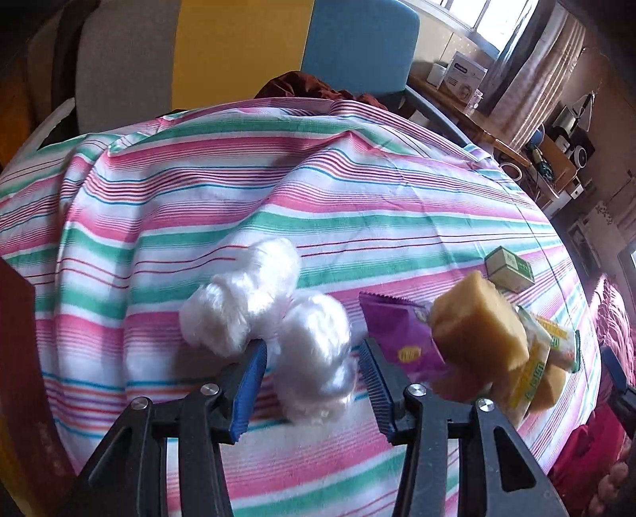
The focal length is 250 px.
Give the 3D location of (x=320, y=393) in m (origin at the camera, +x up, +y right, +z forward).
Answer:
(-0.053, 0.004, 0.103)

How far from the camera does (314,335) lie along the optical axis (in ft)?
0.329

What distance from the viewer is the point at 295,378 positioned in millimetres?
103

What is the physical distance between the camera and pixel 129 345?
102mm

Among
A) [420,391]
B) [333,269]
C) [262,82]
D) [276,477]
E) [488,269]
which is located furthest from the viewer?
[262,82]

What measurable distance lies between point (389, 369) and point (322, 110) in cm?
29.1

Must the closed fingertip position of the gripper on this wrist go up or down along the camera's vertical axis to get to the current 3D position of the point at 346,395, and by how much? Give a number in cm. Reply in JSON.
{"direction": "down", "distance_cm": 2.2}

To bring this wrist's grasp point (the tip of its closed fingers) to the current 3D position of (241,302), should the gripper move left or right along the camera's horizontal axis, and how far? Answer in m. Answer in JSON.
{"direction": "left", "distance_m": 0.031}

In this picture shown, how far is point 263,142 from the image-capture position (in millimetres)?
204

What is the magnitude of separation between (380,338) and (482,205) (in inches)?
12.02

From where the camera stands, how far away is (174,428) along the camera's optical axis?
0.200ft

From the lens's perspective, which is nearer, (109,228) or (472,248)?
(109,228)

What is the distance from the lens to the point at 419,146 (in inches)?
11.97

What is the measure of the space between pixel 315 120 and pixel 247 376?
0.749 feet

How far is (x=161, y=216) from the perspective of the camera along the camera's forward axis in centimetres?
15.5

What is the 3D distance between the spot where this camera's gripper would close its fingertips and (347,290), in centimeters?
5.0

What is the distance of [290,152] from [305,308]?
0.170 metres

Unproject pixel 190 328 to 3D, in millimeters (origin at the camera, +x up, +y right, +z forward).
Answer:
(-23, -56, 101)

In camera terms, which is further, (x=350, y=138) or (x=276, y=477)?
(x=350, y=138)

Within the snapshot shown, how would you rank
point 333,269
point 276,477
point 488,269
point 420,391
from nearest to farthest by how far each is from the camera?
point 420,391, point 276,477, point 333,269, point 488,269

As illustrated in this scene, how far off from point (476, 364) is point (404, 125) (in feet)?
1.062

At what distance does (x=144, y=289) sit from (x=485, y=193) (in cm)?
46.7

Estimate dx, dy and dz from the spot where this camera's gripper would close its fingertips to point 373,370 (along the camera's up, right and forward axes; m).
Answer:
(-0.003, 0.025, -0.037)

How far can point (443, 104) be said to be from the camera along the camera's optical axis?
652mm

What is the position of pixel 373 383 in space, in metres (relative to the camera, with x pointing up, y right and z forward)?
(-0.043, 0.025, 0.092)

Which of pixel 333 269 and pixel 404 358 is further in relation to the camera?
pixel 333 269

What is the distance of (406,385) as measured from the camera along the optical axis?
0.258ft
